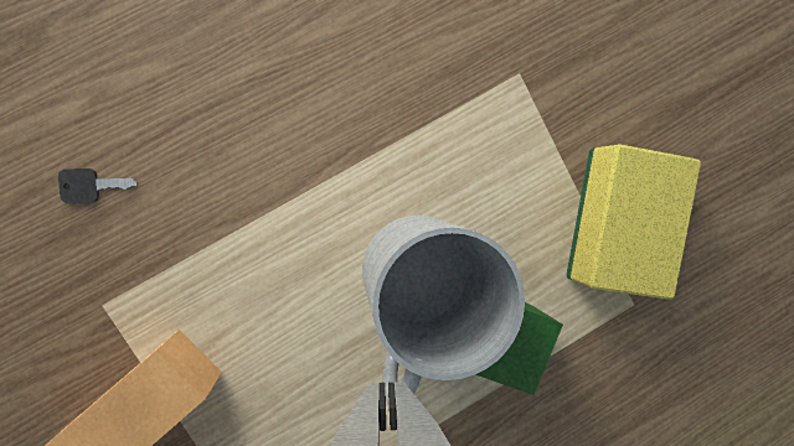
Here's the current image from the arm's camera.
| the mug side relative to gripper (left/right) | Right |
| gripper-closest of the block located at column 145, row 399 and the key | The block |
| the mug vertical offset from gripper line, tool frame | 0.2 inches up |
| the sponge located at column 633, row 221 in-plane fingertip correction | 6.9 inches to the right, then 2.5 inches up |
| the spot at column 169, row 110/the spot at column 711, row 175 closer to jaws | The spot at column 169, row 110 |
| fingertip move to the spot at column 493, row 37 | 3.2 inches to the right, then 7.8 inches up, then 6.8 inches forward |
